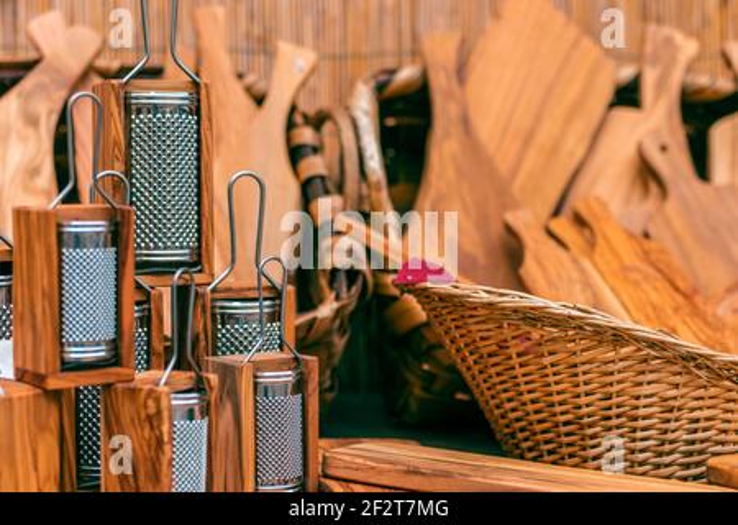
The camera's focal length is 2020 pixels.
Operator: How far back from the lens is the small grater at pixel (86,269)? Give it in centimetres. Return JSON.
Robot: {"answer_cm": 139.4}
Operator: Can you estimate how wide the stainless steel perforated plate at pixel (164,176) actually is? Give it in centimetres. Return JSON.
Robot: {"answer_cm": 5.0}
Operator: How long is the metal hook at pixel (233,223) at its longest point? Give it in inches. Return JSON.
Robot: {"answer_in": 3.6}
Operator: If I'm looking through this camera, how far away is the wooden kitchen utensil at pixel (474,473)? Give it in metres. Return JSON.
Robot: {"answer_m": 1.546}
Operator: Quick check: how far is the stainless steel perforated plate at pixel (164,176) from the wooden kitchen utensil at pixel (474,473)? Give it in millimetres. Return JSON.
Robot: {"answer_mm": 327}
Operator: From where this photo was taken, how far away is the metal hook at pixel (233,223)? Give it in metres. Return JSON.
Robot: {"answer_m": 1.500}
